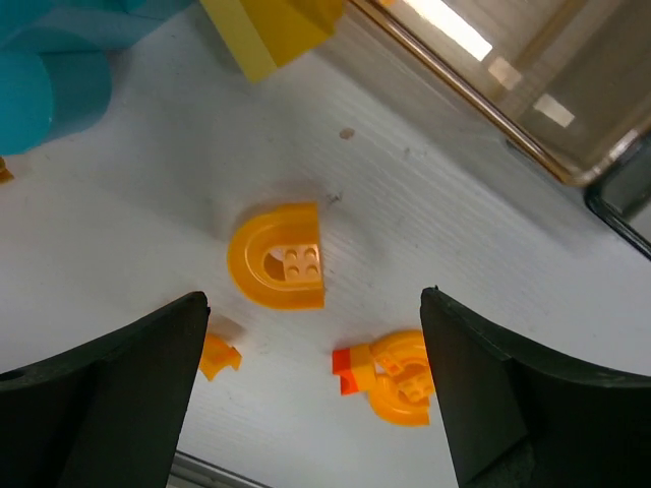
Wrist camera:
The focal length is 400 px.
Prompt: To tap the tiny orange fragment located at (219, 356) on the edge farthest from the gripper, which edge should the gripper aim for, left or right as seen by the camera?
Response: left

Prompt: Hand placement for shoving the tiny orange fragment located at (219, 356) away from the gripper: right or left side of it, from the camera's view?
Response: right

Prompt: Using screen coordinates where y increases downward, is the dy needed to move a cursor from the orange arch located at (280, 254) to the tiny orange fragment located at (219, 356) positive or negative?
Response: positive

